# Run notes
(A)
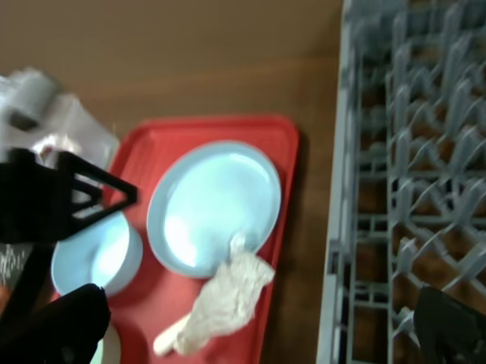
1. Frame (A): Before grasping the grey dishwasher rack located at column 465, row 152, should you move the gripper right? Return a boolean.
true
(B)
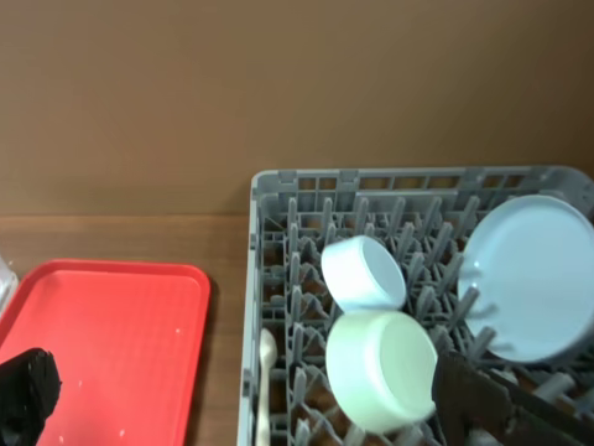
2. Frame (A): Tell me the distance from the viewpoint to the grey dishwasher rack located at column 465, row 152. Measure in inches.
11.8
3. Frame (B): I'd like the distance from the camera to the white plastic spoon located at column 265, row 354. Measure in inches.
19.0
